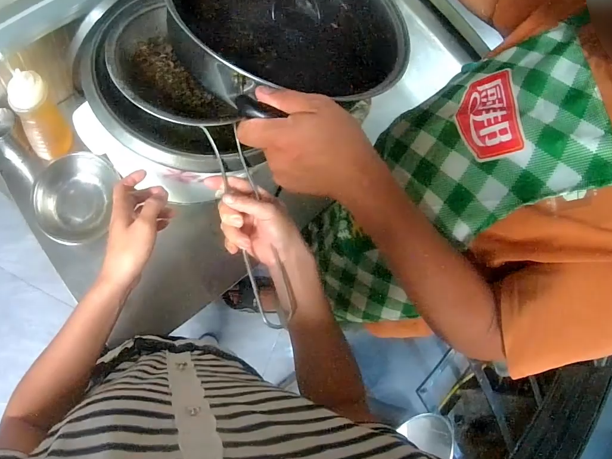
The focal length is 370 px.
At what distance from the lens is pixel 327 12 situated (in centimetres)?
48.5

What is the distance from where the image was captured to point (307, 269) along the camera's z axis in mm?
426

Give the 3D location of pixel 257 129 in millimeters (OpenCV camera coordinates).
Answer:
(-41, -88, 313)

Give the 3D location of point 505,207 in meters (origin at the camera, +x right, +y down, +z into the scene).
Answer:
(0.219, -0.021, 0.352)

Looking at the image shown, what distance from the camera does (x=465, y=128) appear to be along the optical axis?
0.41 metres

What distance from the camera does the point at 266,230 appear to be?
1.349 feet

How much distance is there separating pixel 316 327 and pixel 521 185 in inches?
11.19

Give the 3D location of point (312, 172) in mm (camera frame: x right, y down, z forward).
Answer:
(6, -50, 327)

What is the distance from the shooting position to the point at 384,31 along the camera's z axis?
47.4 cm

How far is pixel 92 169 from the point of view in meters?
0.53

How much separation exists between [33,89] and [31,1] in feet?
0.44

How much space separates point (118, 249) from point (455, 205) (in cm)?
37.6

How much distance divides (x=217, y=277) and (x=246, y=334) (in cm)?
30.8

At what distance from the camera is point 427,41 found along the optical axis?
1.05 m

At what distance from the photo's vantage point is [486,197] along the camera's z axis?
1.239 ft

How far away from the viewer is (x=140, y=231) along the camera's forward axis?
33.8 centimetres

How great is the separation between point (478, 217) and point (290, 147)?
0.23 metres

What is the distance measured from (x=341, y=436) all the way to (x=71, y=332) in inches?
10.64
